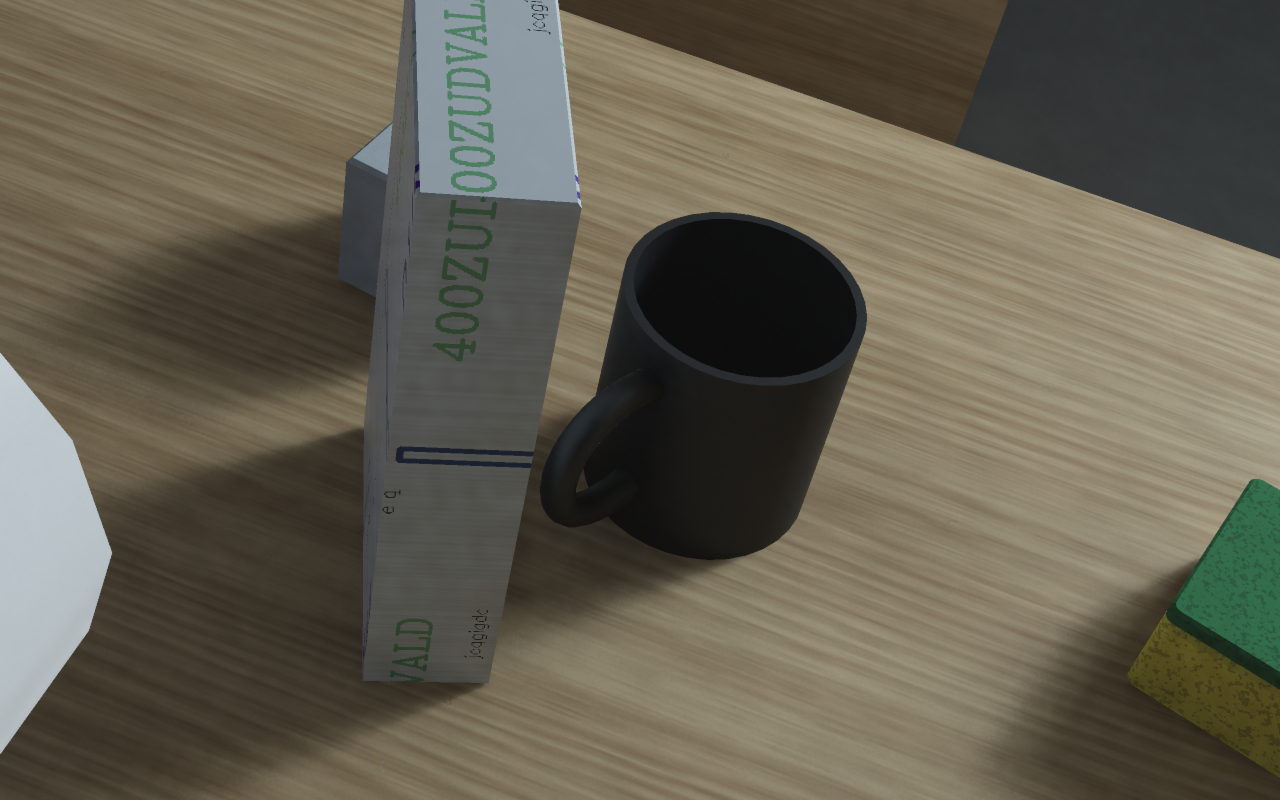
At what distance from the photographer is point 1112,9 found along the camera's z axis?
204.1 centimetres

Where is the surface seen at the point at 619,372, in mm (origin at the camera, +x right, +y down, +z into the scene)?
(-6, -8, 522)

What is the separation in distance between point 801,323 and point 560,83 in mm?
169

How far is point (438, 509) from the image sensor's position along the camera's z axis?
1.473ft

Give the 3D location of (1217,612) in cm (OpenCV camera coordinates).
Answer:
(16.2, 6.0, 51.9)

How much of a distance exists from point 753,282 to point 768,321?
15 mm

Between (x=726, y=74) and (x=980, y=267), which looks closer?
(x=980, y=267)

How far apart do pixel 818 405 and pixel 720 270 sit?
0.064m

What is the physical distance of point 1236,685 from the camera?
0.519 meters

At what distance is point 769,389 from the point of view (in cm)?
49.7

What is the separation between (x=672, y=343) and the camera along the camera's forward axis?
57.5cm

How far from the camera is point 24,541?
0.264m

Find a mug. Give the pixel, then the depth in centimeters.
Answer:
(696, 420), 50.8 centimeters

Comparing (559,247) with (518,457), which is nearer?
(559,247)

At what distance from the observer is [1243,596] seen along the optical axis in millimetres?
525

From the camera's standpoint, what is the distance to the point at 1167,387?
63.8cm

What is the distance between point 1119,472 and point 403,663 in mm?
251

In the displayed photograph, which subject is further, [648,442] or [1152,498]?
[1152,498]
